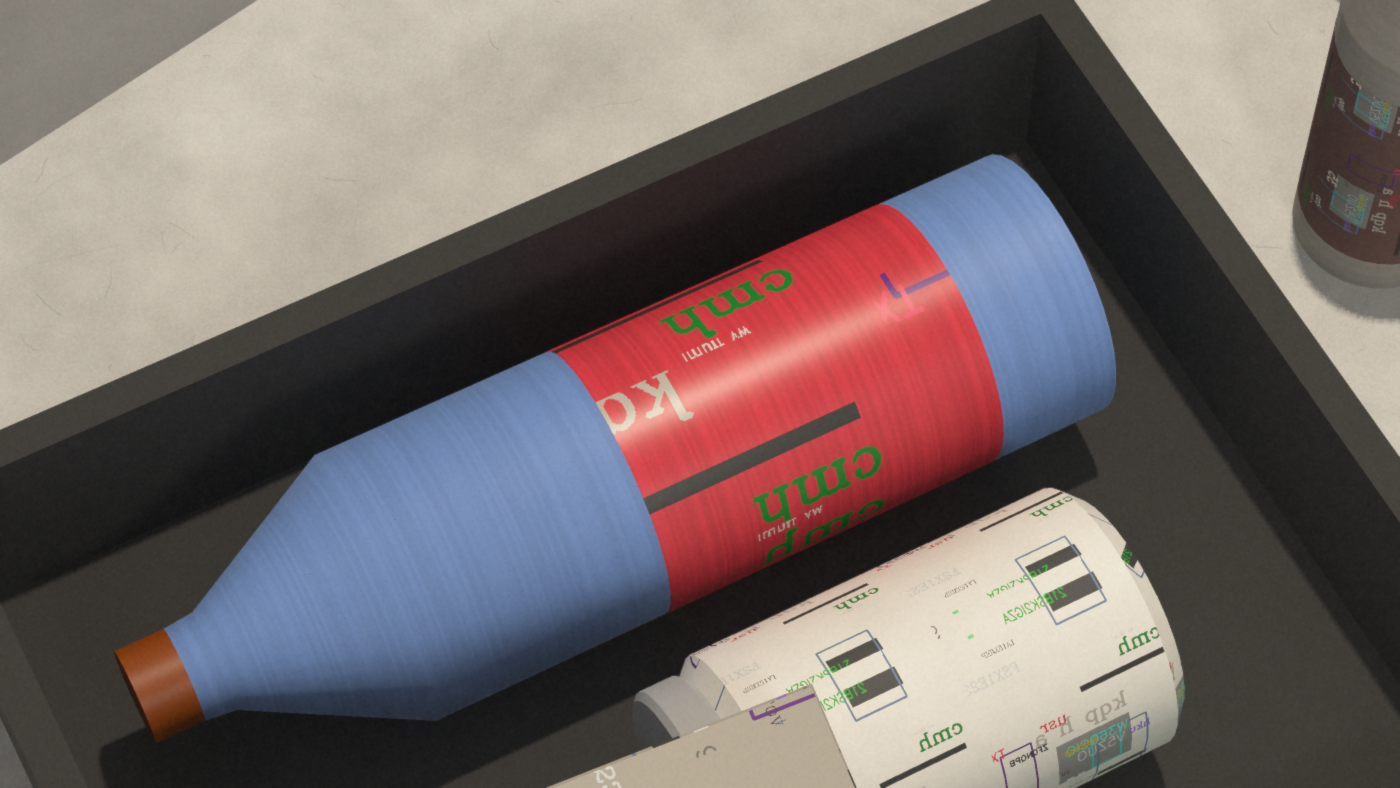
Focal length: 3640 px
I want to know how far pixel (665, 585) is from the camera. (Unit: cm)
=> About 108.8 cm
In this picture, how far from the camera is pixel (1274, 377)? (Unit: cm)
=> About 111.5 cm
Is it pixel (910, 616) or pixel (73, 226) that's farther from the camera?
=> Pixel (73, 226)
